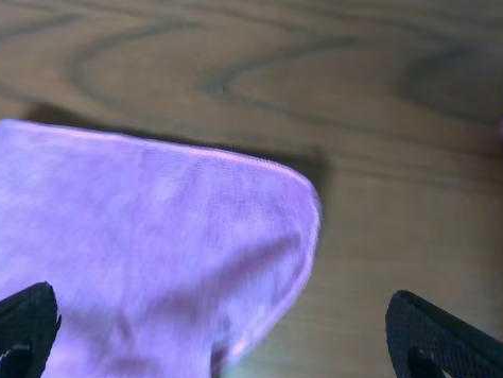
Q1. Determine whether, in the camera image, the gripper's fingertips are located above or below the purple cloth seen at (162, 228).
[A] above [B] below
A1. [B] below

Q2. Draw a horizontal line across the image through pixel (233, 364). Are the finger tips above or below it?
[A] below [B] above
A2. [B] above

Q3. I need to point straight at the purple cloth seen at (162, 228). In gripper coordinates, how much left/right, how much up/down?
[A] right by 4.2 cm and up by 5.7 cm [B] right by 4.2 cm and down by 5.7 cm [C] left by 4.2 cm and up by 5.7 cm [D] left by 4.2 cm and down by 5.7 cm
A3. [D] left by 4.2 cm and down by 5.7 cm

